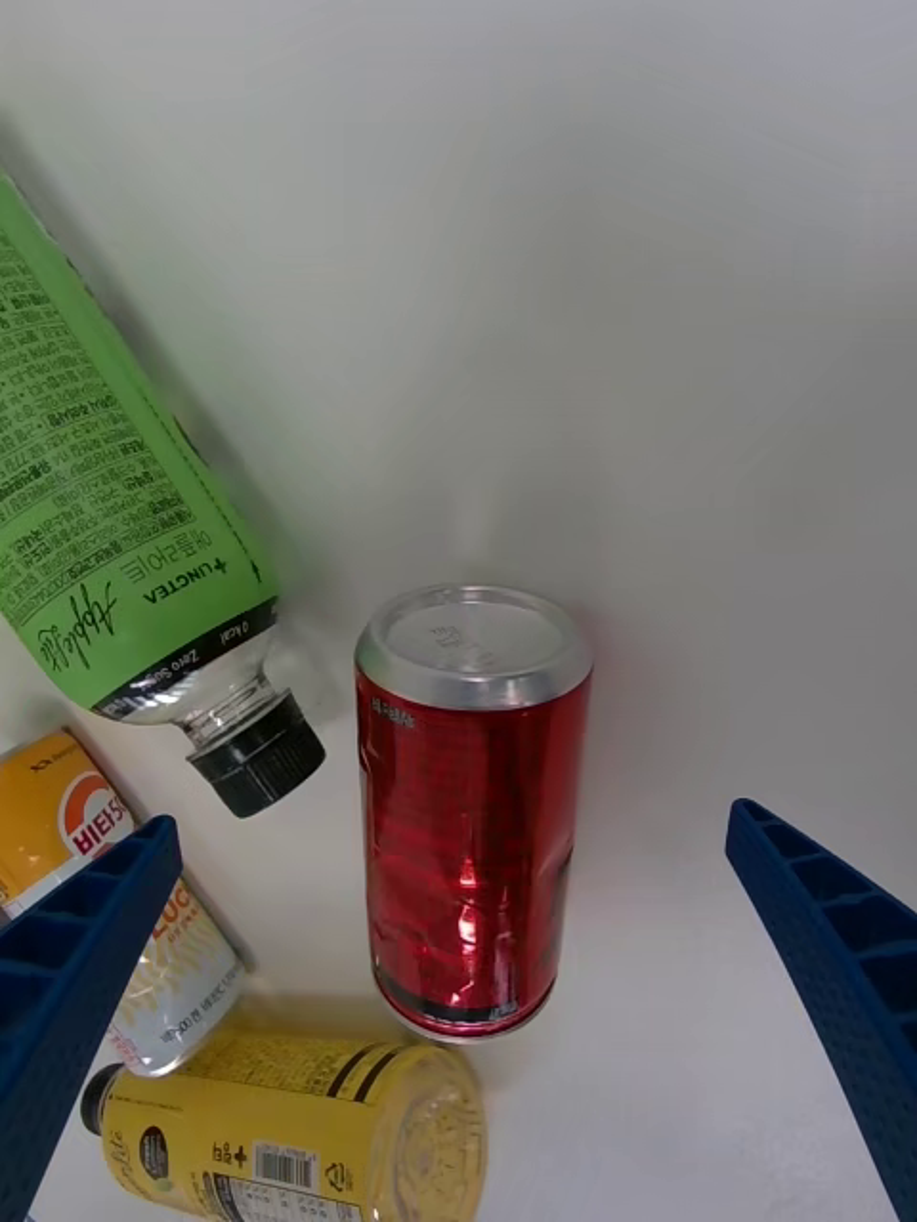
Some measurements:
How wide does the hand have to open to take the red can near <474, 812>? Around 48 mm, I'd say.
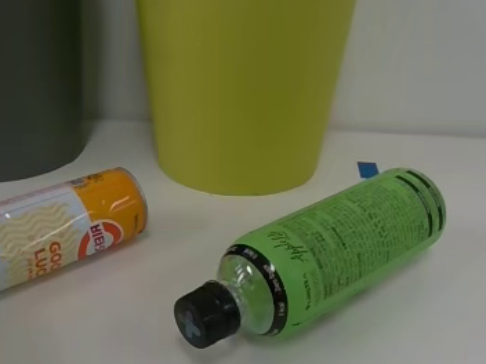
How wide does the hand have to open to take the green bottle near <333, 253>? Around 60 mm, I'd say.
